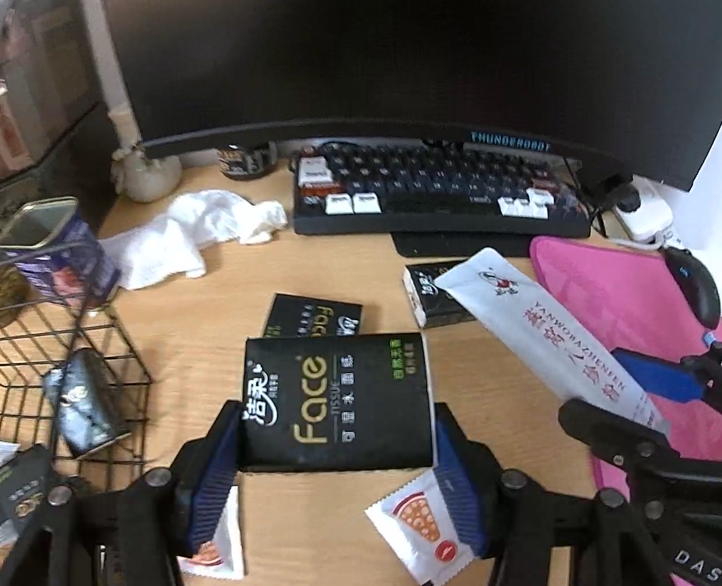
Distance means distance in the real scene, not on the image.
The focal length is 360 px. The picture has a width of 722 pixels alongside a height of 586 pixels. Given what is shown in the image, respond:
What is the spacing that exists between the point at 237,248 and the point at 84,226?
0.394 ft

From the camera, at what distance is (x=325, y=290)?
0.792 feet

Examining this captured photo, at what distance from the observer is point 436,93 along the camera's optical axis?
18.6cm

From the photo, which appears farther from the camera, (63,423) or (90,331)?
(90,331)

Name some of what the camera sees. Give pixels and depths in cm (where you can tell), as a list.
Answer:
- black wire basket (18, 384)
- white cloth (198, 233): 26.0 cm
- large monitor (395, 36): 15.7 cm
- mouse (697, 286)
- tin (84, 260): 19.2 cm
- keyboard (442, 193): 28.4 cm

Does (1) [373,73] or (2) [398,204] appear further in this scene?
(2) [398,204]

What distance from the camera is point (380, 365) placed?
0.098m

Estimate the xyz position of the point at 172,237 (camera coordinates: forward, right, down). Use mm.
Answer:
(234, -137, -42)

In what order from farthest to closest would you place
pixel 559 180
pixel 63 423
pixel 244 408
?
pixel 559 180, pixel 63 423, pixel 244 408

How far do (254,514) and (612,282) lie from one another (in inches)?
13.00

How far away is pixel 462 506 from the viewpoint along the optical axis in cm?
6.8

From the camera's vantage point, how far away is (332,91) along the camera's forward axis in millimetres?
181

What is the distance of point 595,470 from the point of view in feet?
0.548

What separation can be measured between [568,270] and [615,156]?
0.108 metres

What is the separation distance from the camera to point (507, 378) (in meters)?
0.206

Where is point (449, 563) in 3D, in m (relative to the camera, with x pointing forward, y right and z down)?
(0.137, 0.048, 0.134)

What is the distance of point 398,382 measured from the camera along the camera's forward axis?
9.6 cm

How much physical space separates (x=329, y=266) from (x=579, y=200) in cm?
26.6
